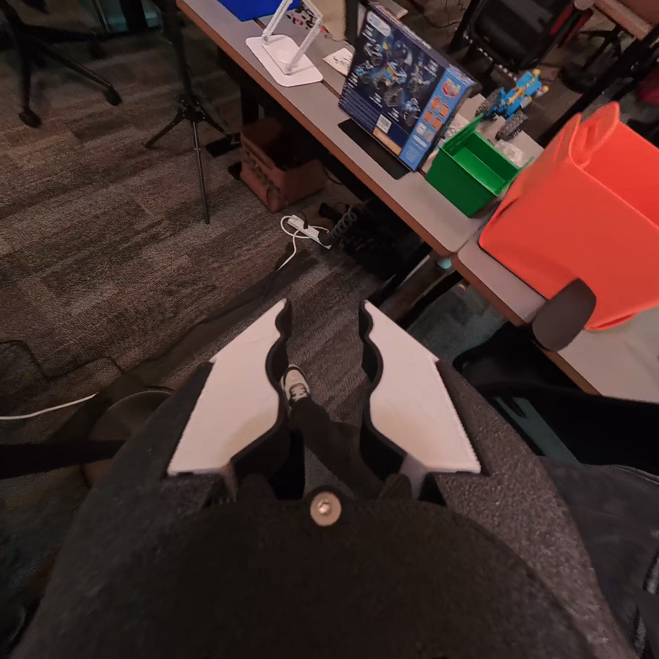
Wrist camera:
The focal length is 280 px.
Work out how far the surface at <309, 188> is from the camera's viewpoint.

1516 millimetres

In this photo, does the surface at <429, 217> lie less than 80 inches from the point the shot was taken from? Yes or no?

Yes

